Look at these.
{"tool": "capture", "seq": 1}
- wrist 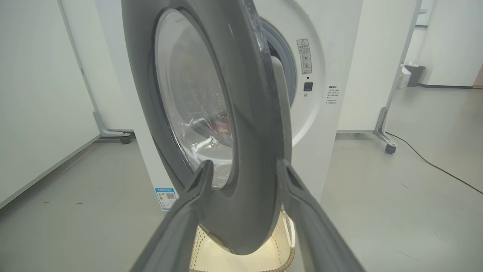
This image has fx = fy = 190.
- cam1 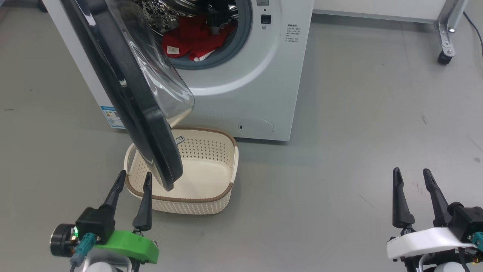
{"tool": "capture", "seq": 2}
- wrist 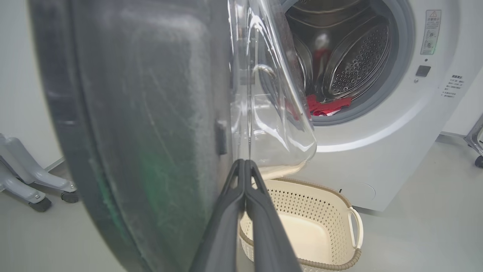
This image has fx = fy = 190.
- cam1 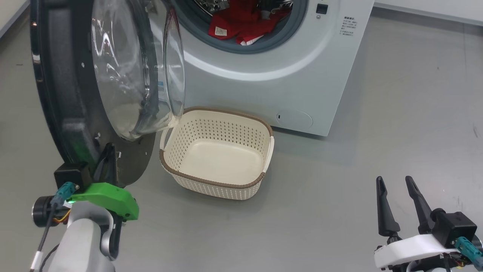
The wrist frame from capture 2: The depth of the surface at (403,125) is 39.3 centimetres.
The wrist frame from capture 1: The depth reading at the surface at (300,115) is 47.4 centimetres.
